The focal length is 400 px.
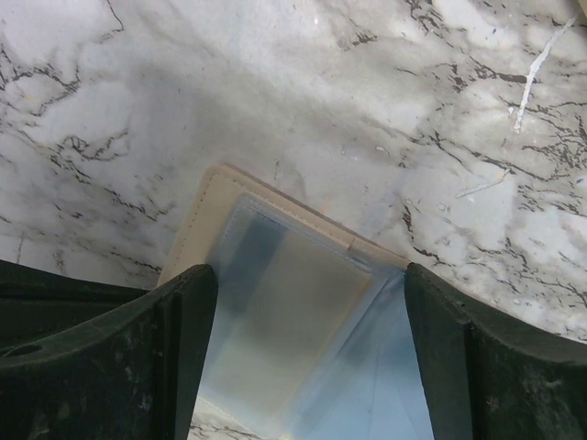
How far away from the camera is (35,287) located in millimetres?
125

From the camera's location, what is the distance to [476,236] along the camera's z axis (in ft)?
0.469

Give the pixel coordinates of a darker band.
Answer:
(288, 302)

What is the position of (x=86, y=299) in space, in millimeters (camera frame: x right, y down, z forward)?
(-69, 27, 138)

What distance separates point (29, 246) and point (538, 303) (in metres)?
0.211

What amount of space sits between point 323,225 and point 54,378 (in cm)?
10.3

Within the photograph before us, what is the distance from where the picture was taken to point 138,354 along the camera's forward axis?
0.296 ft

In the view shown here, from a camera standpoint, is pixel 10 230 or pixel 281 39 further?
pixel 10 230

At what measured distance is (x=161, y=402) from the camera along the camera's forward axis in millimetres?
102

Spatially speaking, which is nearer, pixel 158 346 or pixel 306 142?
pixel 158 346

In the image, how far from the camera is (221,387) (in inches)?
7.24

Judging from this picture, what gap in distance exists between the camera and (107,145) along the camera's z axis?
0.157 meters

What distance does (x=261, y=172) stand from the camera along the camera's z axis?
0.150m

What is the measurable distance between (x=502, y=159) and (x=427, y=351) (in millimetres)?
71

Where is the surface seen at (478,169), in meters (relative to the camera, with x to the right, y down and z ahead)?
(0.065, -0.018, 0.136)

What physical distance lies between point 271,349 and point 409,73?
122 millimetres

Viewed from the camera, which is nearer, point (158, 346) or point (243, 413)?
point (158, 346)

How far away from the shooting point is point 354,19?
12.8 cm
